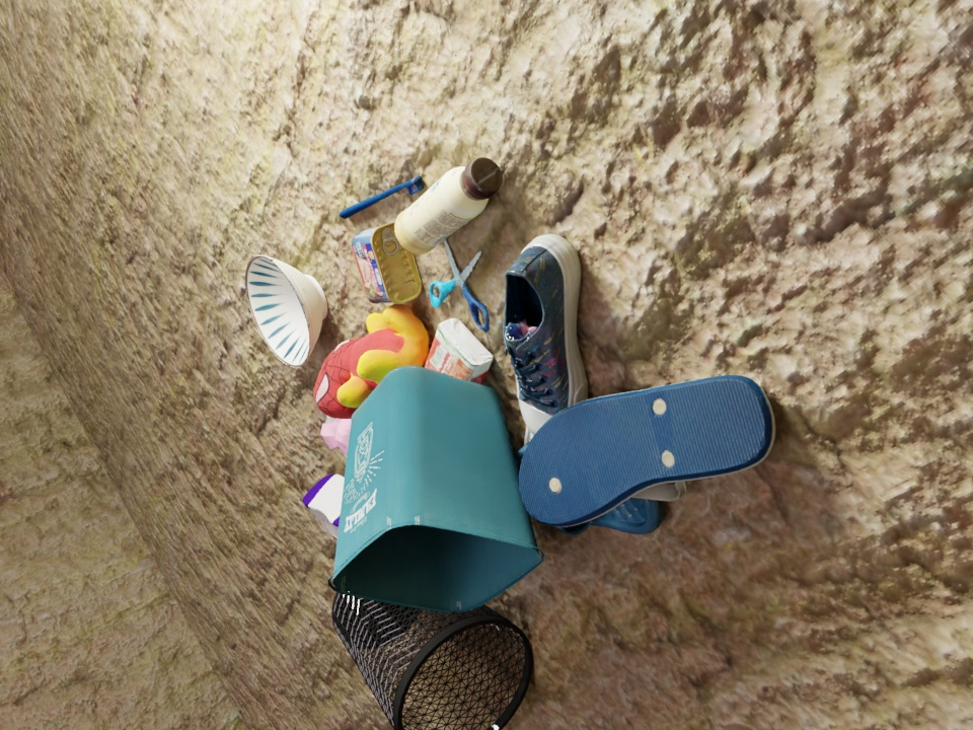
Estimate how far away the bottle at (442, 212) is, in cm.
101.6
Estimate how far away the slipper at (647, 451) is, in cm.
90.4
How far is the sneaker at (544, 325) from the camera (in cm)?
96.6
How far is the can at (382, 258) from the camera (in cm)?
116.8
